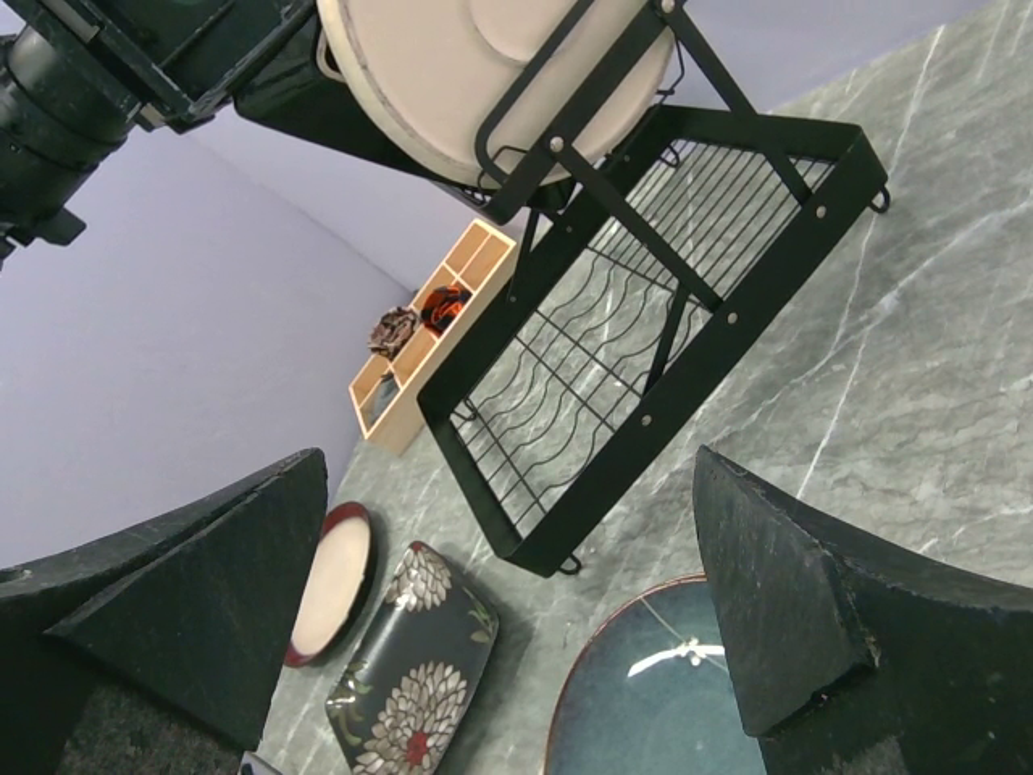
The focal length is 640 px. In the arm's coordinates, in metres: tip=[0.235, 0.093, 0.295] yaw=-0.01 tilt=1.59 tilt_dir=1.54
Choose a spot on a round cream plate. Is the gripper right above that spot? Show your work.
Round cream plate: pixel (425, 65)
Where the gripper would land: (949, 708)
Offset right in the picture ≈ -0.045 m
Offset up in the picture ≈ 0.254 m
Picture right, in the arm's axes = (cos(yaw), sin(yaw)) = (cos(-0.01), sin(-0.01)) = (1.000, -0.010)
Picture up, in the arm's axes = (-sin(yaw), cos(yaw)) = (0.010, 1.000)
Move = offset right × picture right + offset up × picture up = -0.045 × (1.000, -0.010) + 0.254 × (0.010, 1.000) = (-0.042, 0.254) m
Target = tip + move = (0.235, 0.093) + (-0.042, 0.254) = (0.193, 0.347) m
Distance to move = √((-0.042)² + 0.254²) = 0.257 m
Lined up (within 0.02 m)? 0.257 ≥ 0.02, so no
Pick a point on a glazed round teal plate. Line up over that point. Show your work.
Glazed round teal plate: pixel (648, 701)
Where the gripper would land: (949, 708)
Offset right in the picture ≈ -0.160 m
Offset up in the picture ≈ 0.027 m
Picture right, in the arm's axes = (cos(yaw), sin(yaw)) = (cos(-0.01), sin(-0.01)) = (1.000, -0.010)
Picture up, in the arm's axes = (-sin(yaw), cos(yaw)) = (0.010, 1.000)
Move = offset right × picture right + offset up × picture up = -0.160 × (1.000, -0.010) + 0.027 × (0.010, 1.000) = (-0.160, 0.029) m
Target = tip + move = (0.235, 0.093) + (-0.160, 0.029) = (0.075, 0.122) m
Distance to move = √((-0.160)² + 0.029²) = 0.163 m
Lined up already (within 0.02 m)? 0.163 ≥ 0.02, so no
